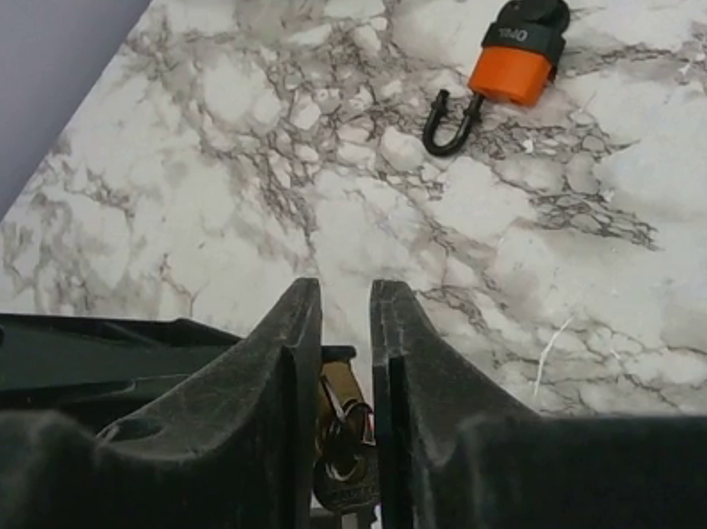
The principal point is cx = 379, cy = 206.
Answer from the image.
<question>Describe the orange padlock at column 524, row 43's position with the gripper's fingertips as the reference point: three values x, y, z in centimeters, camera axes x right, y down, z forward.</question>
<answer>(8.6, -10.6, 23.1)</answer>
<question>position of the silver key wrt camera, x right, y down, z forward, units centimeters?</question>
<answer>(-0.4, 6.4, 14.1)</answer>
